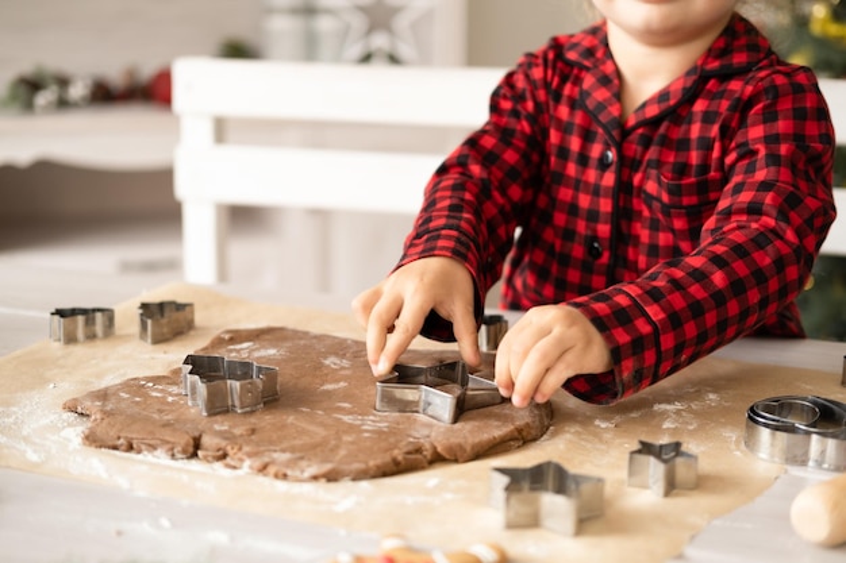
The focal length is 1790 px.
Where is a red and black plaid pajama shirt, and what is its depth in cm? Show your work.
Position in the image: (643, 203)
Opposite edges: (416, 223), (830, 182)
Apparent size = √((830 - 416)² + (223 - 182)²) = 416 px
True size ≈ 30.6 cm
Distance from the camera = focal length × true size / apparent size = 1790 × 30.6 / 416 = 131.7 cm
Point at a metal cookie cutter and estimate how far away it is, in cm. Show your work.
Position in the image: (435, 390)
Opposite edges: (376, 390), (499, 392)
Apparent size = √((499 - 376)² + (392 - 390)²) = 123 px
True size ≈ 7.4 cm
Distance from the camera = focal length × true size / apparent size = 1790 × 7.4 / 123 = 107.7 cm
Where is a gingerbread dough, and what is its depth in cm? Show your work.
Position in the image: (299, 416)
Opposite edges: (68, 404), (546, 428)
Apparent size = √((546 - 68)² + (428 - 404)²) = 479 px
True size ≈ 28.2 cm
Distance from the camera = focal length × true size / apparent size = 1790 × 28.2 / 479 = 105.4 cm
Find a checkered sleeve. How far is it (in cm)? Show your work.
Position in the image: (730, 245)
Opposite edges: (611, 401), (825, 104)
Apparent size = √((825 - 611)² + (401 - 104)²) = 366 px
True size ≈ 24.0 cm
Distance from the camera = focal length × true size / apparent size = 1790 × 24.0 / 366 = 117.4 cm
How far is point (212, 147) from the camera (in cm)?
175.3
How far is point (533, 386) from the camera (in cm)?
106.6
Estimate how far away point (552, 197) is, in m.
1.42
